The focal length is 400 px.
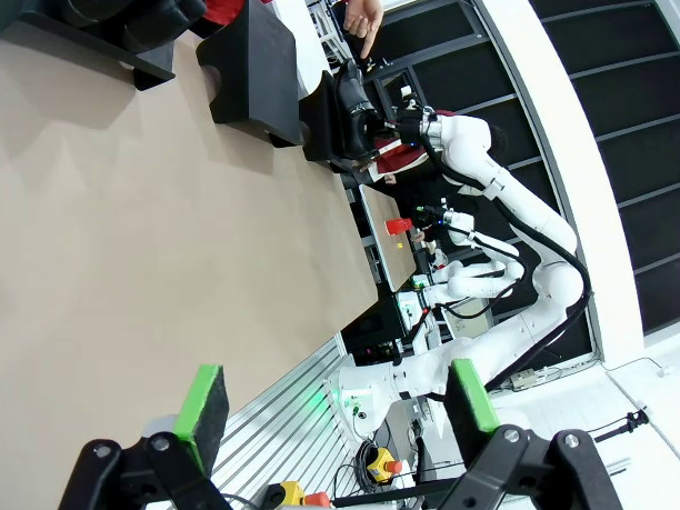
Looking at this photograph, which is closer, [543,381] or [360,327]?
[360,327]

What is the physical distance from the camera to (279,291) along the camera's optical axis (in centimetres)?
63.9

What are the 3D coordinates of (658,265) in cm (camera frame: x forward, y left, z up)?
(345.3, -350.2, -9.9)

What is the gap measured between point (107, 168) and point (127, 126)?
0.072m

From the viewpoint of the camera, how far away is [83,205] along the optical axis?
31.4 centimetres

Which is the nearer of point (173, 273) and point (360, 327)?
point (173, 273)

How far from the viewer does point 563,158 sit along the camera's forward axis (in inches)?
147.96

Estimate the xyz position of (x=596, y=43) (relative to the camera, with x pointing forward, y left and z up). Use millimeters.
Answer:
(3480, -2914, 2413)

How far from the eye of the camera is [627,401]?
9.696 ft

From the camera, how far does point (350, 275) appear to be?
1.040 meters

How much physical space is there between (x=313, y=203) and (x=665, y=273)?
444.2 cm

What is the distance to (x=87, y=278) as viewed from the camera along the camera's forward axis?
298mm

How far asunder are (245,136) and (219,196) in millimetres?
191

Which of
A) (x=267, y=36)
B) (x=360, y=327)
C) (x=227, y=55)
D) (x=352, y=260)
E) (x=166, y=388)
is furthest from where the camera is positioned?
(x=360, y=327)

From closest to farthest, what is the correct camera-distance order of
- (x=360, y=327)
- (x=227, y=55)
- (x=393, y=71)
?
(x=227, y=55) < (x=360, y=327) < (x=393, y=71)

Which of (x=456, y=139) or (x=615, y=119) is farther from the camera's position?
(x=615, y=119)

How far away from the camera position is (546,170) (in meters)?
4.036

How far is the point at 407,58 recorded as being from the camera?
14.816 ft

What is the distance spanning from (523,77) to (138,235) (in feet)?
14.992

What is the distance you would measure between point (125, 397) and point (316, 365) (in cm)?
72.9

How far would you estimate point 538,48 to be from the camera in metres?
3.755

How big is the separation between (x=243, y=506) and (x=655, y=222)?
466.5 cm

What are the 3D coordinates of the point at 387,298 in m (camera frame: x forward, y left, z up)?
(2.070, -0.245, -0.224)
